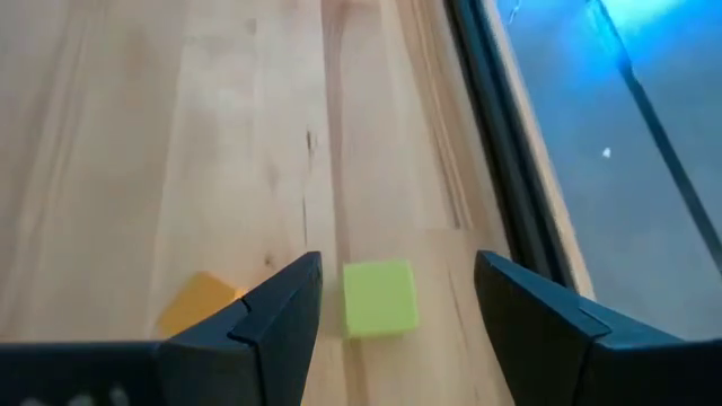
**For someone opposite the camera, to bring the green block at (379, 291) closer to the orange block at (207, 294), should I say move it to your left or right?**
right

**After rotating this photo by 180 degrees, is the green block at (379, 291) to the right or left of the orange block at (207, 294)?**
left

